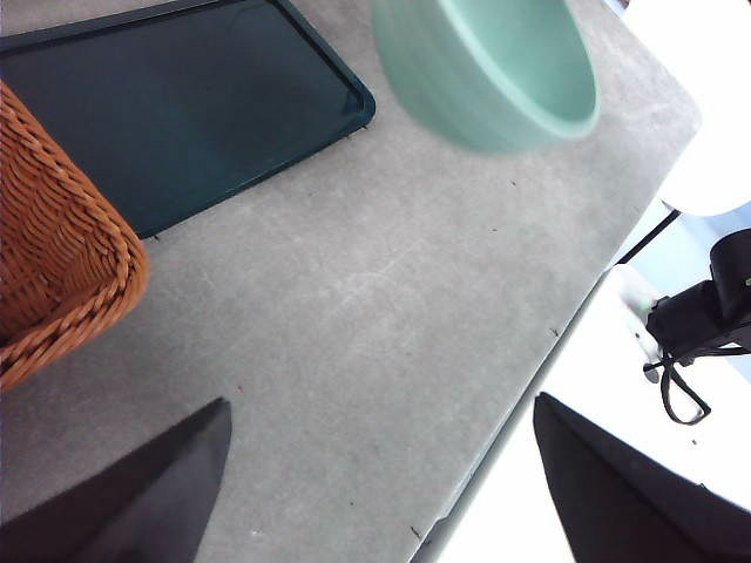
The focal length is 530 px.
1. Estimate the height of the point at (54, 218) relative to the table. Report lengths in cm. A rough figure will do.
around 4 cm
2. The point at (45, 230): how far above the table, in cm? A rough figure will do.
around 3 cm
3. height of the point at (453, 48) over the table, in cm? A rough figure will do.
around 18 cm
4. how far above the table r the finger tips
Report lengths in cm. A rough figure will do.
around 21 cm
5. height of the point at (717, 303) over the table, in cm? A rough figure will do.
around 8 cm
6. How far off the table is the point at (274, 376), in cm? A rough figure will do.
around 0 cm
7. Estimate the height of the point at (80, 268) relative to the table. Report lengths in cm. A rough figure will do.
around 4 cm
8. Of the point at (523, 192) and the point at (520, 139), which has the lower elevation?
the point at (523, 192)
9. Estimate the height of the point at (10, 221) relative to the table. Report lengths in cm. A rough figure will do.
around 2 cm
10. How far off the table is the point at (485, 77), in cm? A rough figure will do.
around 18 cm
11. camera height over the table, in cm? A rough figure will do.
around 32 cm
